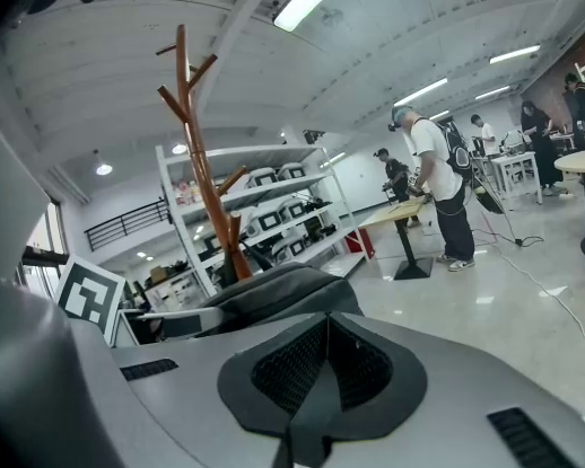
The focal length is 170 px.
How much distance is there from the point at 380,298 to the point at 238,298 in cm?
162.7

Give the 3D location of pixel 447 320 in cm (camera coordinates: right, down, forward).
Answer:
(103.5, 62.3, 79.4)

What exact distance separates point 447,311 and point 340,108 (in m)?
3.90

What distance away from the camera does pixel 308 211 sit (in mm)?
2169

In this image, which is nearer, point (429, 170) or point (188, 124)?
point (188, 124)

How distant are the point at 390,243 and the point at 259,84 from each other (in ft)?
10.28

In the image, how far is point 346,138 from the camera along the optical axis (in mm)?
4734

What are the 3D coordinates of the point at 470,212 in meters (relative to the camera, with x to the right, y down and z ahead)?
(2.986, -0.367, 1.920)

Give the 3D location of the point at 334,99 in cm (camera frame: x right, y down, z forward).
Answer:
(65.5, -239.4, 247.1)

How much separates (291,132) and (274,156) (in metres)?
0.95

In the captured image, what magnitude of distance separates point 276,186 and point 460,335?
195.1cm

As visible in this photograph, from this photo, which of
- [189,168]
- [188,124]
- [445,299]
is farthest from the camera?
[189,168]

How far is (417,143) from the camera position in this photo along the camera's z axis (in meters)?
0.97

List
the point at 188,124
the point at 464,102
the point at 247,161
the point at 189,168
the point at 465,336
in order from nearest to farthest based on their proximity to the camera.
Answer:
the point at 188,124, the point at 465,336, the point at 189,168, the point at 247,161, the point at 464,102

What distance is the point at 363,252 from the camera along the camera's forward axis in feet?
7.80

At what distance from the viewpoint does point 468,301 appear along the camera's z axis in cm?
79.3

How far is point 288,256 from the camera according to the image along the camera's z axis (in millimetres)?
1833

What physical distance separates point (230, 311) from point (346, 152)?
6.02 m

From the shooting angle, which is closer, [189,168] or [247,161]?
[189,168]

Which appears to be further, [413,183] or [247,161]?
[247,161]

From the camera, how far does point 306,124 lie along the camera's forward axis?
2.86 metres

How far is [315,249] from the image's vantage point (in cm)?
186.4

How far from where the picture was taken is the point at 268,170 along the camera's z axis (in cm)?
181.1
